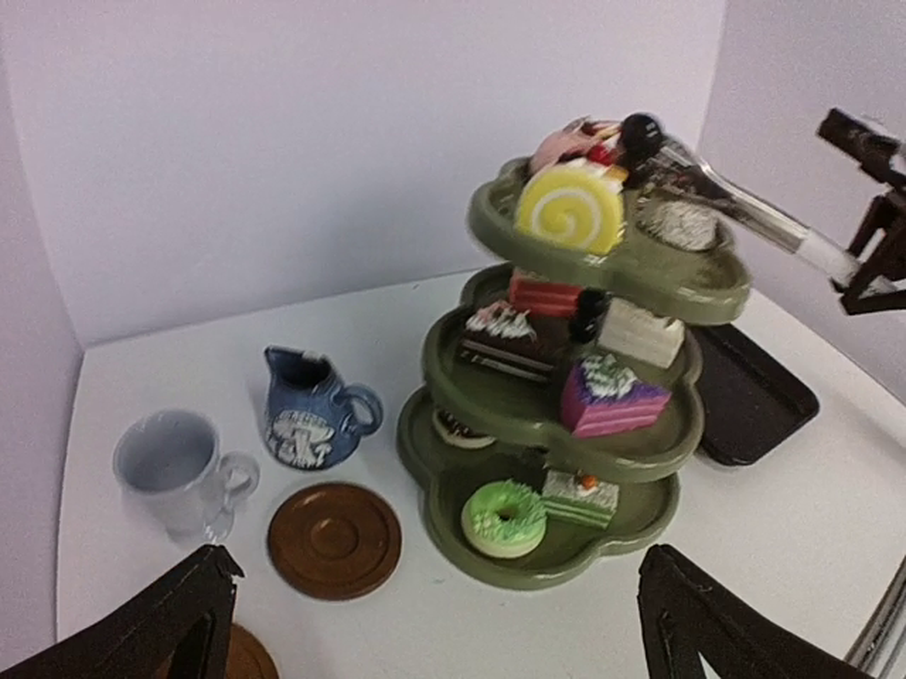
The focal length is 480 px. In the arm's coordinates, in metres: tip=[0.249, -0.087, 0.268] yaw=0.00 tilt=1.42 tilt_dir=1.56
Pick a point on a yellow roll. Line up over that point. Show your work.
Yellow roll: at (571, 204)
Going straight down, the gripper lands: below the image
Offset right in the image: about 0.069 m
Offset up in the image: about 0.191 m
Image right, in the arm's axes = (cos(yaw), sin(yaw)) = (cos(0.00), sin(0.00)) = (1.000, 0.000)
Image up, in the arm's axes = (-sin(yaw), cos(yaw)) = (0.000, 1.000)
Move = offset right * image right + offset up * image up = 0.069 * (1.000, 0.000) + 0.191 * (0.000, 1.000) = (0.069, 0.191) m
Target = tip + move = (0.249, -0.087) + (0.069, 0.191) = (0.318, 0.104) m
Distance to move = sqrt(0.069^2 + 0.191^2) = 0.203 m
Lined up before the move (within 0.02 m)? 0.203 >= 0.02, so no
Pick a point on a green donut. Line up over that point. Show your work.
Green donut: at (504, 517)
Going straight down, the gripper lands: below the image
Offset right in the image: about 0.065 m
Offset up in the image: about 0.176 m
Image right, in the arm's axes = (cos(yaw), sin(yaw)) = (cos(0.00), sin(0.00)) = (1.000, 0.000)
Image up, in the arm's axes = (-sin(yaw), cos(yaw)) = (0.000, 1.000)
Move = offset right * image right + offset up * image up = 0.065 * (1.000, 0.000) + 0.176 * (0.000, 1.000) = (0.065, 0.176) m
Target = tip + move = (0.249, -0.087) + (0.065, 0.176) = (0.314, 0.089) m
Distance to move = sqrt(0.065^2 + 0.176^2) = 0.188 m
Lined up before the move (within 0.02 m)? 0.188 >= 0.02, so no
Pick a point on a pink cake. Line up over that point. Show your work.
Pink cake: at (605, 402)
Going straight down, the gripper lands: below the image
Offset right in the image: about 0.109 m
Offset up in the image: about 0.167 m
Image right, in the arm's axes = (cos(yaw), sin(yaw)) = (cos(0.00), sin(0.00)) = (1.000, 0.000)
Image up, in the arm's axes = (-sin(yaw), cos(yaw)) = (0.000, 1.000)
Move = offset right * image right + offset up * image up = 0.109 * (1.000, 0.000) + 0.167 * (0.000, 1.000) = (0.109, 0.167) m
Target = tip + move = (0.249, -0.087) + (0.109, 0.167) = (0.358, 0.080) m
Distance to move = sqrt(0.109^2 + 0.167^2) = 0.199 m
Lined up before the move (within 0.02 m)? 0.199 >= 0.02, so no
